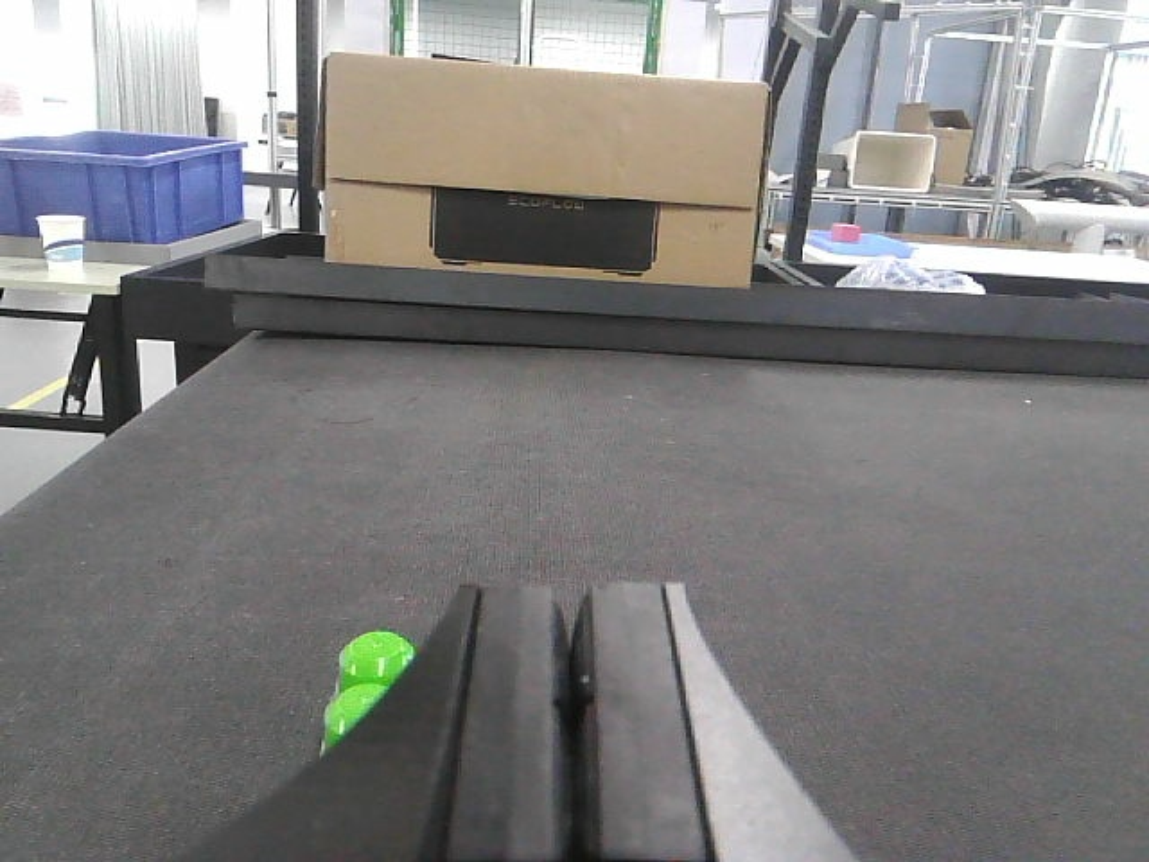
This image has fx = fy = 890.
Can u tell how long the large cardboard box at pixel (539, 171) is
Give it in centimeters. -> That's around 45 centimeters.
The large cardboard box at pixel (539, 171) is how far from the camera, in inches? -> Maybe 36 inches.
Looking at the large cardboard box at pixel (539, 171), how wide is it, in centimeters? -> roughly 21 centimeters
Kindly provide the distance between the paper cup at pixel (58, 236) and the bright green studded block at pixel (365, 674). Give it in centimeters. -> About 126 centimeters apart.
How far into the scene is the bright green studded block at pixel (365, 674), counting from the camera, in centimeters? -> 32 centimeters or so.
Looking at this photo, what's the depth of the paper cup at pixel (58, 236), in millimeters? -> Roughly 1337 millimeters.
